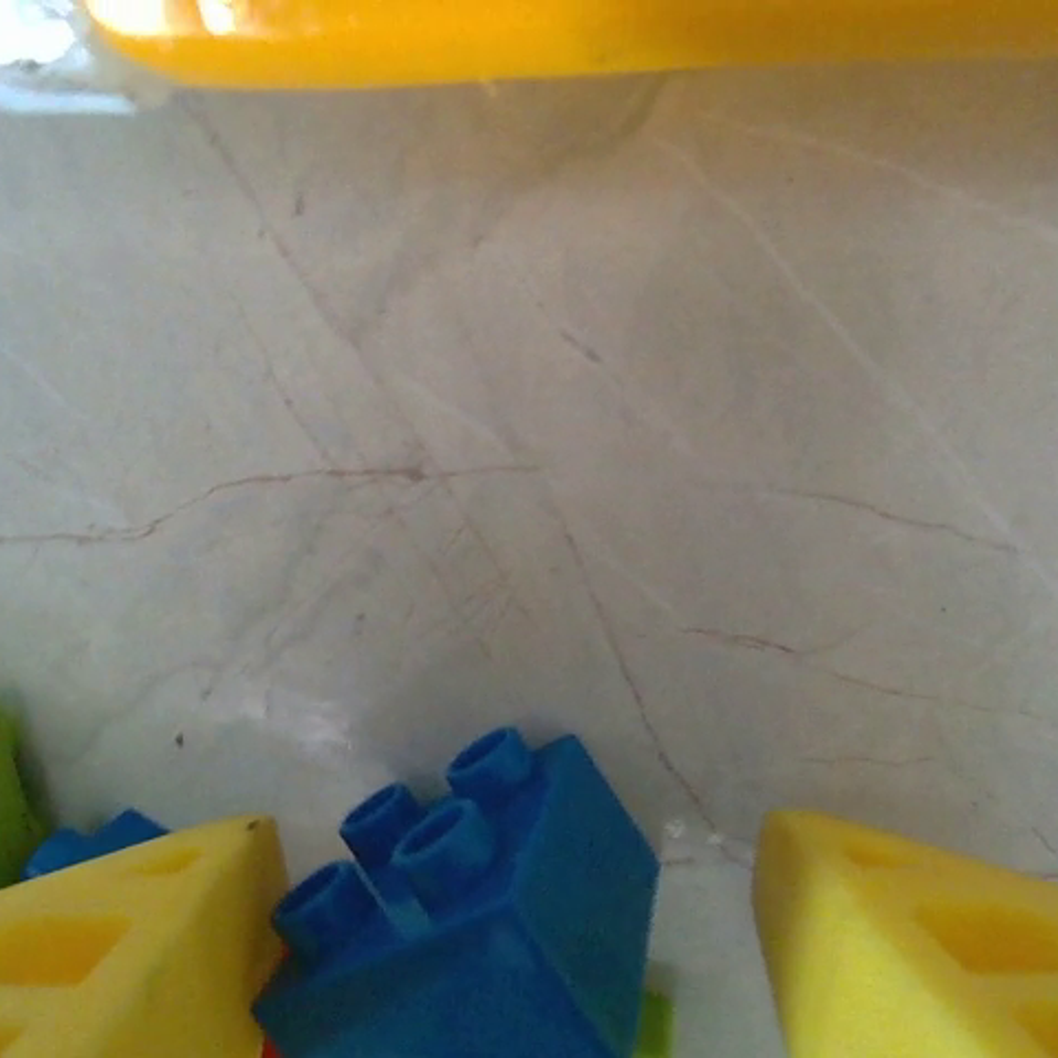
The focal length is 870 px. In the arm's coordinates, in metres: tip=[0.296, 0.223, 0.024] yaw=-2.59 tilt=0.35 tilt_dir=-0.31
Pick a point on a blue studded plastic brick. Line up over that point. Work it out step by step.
Blue studded plastic brick: pixel (481, 931)
Going straight down, the gripper lands at: (517, 858)
Offset right in the picture ≈ 0.001 m
Offset up in the picture ≈ 0.005 m, ignoring height (the point only appears below the landing spot because of the viewpoint)
Picture right, in the arm's axes = (cos(yaw), sin(yaw)) = (cos(-2.59), sin(-2.59)) = (-0.852, -0.524)
Picture up, in the arm's axes = (-sin(yaw), cos(yaw)) = (0.524, -0.852)
Move = offset right × picture right + offset up × picture up = 0.001 × (-0.852, -0.524) + 0.005 × (0.524, -0.852) = (0.002, -0.005) m
New position = tip + move = (0.296, 0.223) + (0.002, -0.005) = (0.298, 0.218) m
Length of the move = √(0.002² + (-0.005)²) = 0.005 m
Already lined up (within 0.02 m)? 0.005 < 0.02, so yes
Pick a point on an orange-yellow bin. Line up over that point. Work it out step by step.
Orange-yellow bin: pixel (197, 42)
Going straight down, the gripper lands at: (517, 858)
Offset right in the picture ≈ -0.015 m
Offset up in the picture ≈ 0.074 m
Picture right, in the arm's axes = (cos(yaw), sin(yaw)) = (cos(-2.59), sin(-2.59)) = (-0.852, -0.524)
Picture up, in the arm's axes = (-sin(yaw), cos(yaw)) = (0.524, -0.852)
Move = offset right × picture right + offset up × picture up = -0.015 × (-0.852, -0.524) + 0.074 × (0.524, -0.852) = (0.052, -0.055) m
New position = tip + move = (0.296, 0.223) + (0.052, -0.055) = (0.348, 0.168) m
Length of the move = √(0.052² + (-0.055)²) = 0.076 m
Already lined up (within 0.02 m)? 0.076 ≥ 0.02, so no
